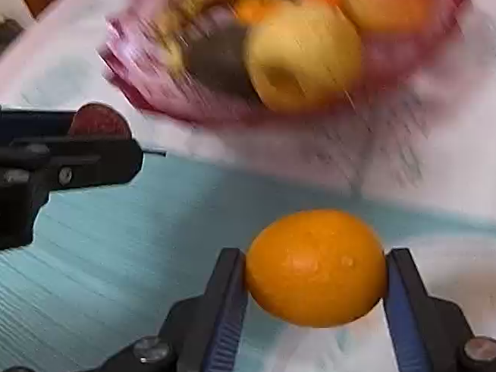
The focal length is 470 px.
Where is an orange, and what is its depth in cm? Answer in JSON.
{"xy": [317, 267], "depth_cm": 10.5}
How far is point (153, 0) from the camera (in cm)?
37.9
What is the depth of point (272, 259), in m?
0.109
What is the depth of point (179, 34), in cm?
35.1
